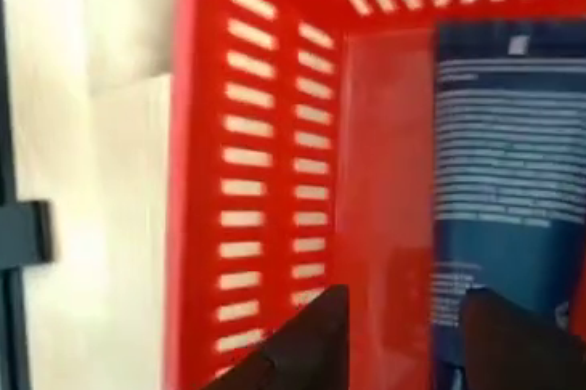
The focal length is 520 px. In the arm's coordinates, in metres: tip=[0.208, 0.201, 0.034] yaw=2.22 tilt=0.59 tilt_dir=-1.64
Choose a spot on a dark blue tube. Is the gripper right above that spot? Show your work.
Dark blue tube: pixel (519, 199)
Where the gripper would land: (459, 283)
Offset right in the image ~ 0.018 m
Offset up in the image ~ 0.022 m
Image right, in the arm's axes = (cos(yaw), sin(yaw)) = (cos(2.22), sin(2.22)) = (-0.605, 0.797)
Image up, in the arm's axes = (-sin(yaw), cos(yaw)) = (-0.797, -0.605)
Move = offset right * image right + offset up * image up = 0.018 * (-0.605, 0.797) + 0.022 * (-0.797, -0.605) = (-0.028, 0.001) m
Target = tip + move = (0.208, 0.201) + (-0.028, 0.001) = (0.180, 0.202) m
Length of the move = sqrt((-0.028)**2 + 0.001**2) = 0.028 m
Lined up (within 0.02 m)? 0.028 >= 0.02, so no
